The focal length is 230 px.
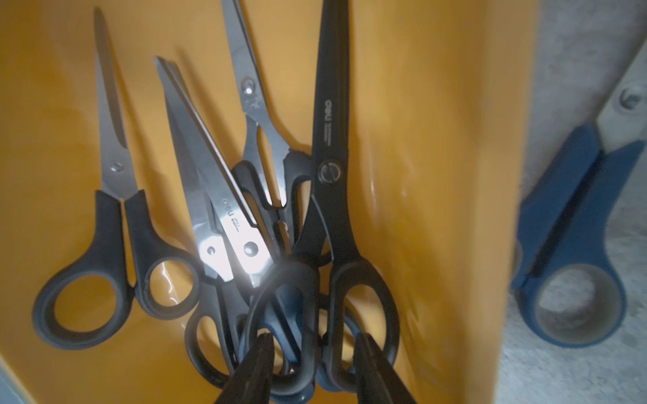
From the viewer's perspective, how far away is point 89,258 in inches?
4.27

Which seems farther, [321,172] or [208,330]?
[208,330]

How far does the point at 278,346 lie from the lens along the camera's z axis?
12.7 centimetres

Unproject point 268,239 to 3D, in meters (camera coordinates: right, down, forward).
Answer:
(-0.025, 0.015, 0.118)

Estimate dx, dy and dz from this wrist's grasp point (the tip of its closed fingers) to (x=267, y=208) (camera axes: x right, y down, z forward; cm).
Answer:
(-2.6, -5.1, 2.4)

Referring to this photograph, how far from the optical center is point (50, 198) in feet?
0.368

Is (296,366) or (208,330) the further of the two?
(208,330)

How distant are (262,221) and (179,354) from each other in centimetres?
9.4

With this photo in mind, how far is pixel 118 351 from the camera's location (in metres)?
0.123

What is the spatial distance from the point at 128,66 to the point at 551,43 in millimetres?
191

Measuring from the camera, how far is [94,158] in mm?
122

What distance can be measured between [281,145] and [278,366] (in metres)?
0.109

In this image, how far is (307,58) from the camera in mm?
100

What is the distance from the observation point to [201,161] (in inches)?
4.18

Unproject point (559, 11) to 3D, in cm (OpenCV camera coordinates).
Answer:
(9.6, -7.2, 8.9)

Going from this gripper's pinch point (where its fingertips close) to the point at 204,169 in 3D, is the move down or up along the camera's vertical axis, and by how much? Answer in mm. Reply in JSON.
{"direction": "up", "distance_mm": 68}

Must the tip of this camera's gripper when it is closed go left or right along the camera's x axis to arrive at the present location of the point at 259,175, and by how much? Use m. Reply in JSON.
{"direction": "left", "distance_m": 0.031}

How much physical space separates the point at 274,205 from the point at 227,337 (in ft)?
0.244

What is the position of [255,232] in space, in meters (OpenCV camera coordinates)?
(-0.030, 0.011, 0.114)

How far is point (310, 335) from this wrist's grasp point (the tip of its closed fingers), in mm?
13

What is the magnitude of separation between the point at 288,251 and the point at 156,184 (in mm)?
84

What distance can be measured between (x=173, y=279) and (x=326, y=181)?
11.0 centimetres

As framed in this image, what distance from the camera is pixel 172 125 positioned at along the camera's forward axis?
0.108 metres

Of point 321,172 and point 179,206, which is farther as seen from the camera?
point 179,206

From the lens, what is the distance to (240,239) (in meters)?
0.115
